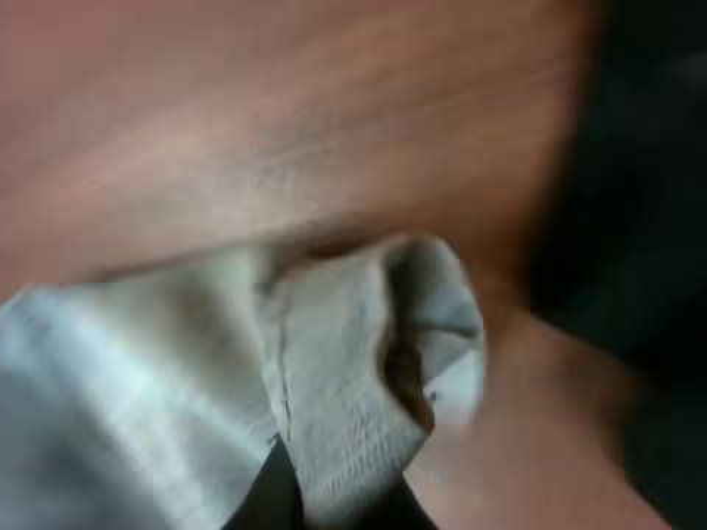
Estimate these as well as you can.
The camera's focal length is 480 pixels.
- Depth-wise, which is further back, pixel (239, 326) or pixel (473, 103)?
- pixel (239, 326)
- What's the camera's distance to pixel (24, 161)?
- 0.280 m
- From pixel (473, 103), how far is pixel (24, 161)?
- 0.264 m
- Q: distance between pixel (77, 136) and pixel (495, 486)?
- 0.278 m
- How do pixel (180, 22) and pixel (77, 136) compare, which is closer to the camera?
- pixel (180, 22)
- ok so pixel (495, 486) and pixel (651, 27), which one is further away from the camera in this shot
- pixel (495, 486)
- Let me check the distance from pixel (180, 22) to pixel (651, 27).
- 0.189 m
